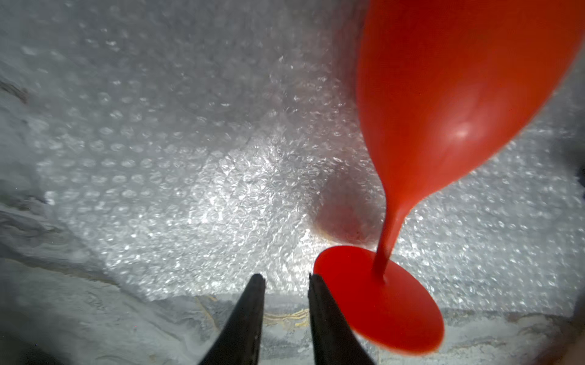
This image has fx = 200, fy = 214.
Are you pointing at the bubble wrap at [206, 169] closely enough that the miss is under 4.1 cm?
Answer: no
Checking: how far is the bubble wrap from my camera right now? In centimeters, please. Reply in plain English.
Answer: About 15.2 cm.
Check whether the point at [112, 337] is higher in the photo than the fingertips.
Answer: No.
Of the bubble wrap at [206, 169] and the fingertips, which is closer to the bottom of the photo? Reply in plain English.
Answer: The fingertips are nearer the bottom of the photo than the bubble wrap at [206, 169].
